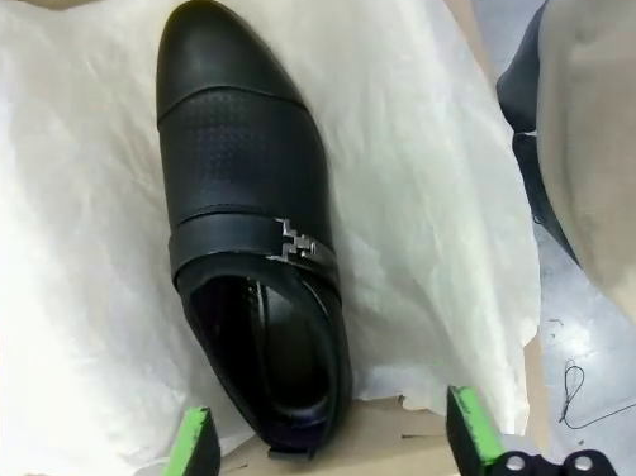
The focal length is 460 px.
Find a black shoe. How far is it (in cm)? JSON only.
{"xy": [254, 269], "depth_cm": 20.8}
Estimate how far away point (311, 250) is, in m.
0.229
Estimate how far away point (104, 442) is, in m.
0.215
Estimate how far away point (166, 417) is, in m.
0.234
